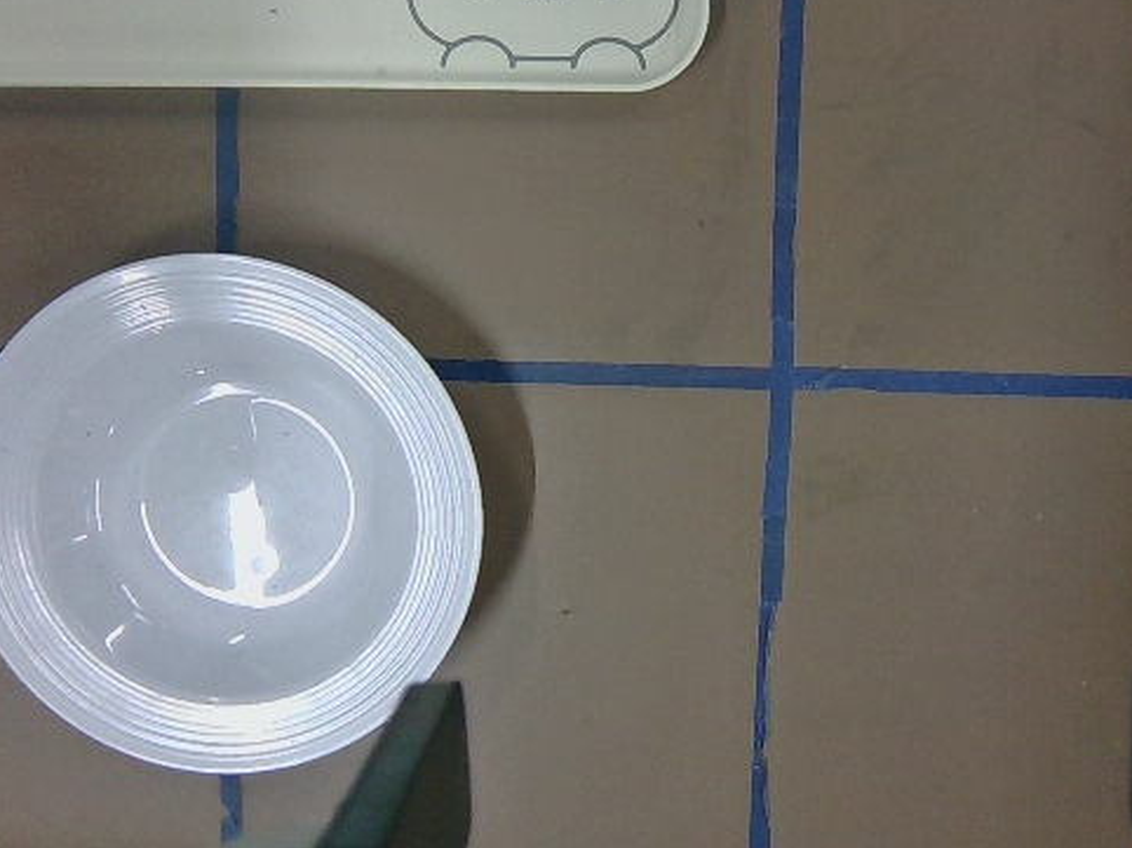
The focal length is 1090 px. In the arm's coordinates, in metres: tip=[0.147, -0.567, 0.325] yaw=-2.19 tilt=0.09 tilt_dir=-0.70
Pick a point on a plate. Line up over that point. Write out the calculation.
Plate: at (219, 506)
Going straight down, the gripper lands at: (736, 420)
Offset right in the picture ≈ -0.231 m
Offset up in the picture ≈ -0.034 m
Picture right, in the arm's axes = (cos(yaw), sin(yaw)) = (cos(-2.19), sin(-2.19)) = (-0.580, -0.814)
Picture up, in the arm's axes = (-sin(yaw), cos(yaw)) = (0.814, -0.580)
Move = offset right · picture right + offset up · picture up = -0.231 · (-0.580, -0.814) + (-0.034) · (0.814, -0.580) = (0.106, 0.208) m
New position = tip + move = (0.147, -0.567) + (0.106, 0.208) = (0.253, -0.359) m
Distance to move = √(0.106² + 0.208²) = 0.233 m
Lined up to begin with (within 0.02 m)? 0.233 ≥ 0.02, so no
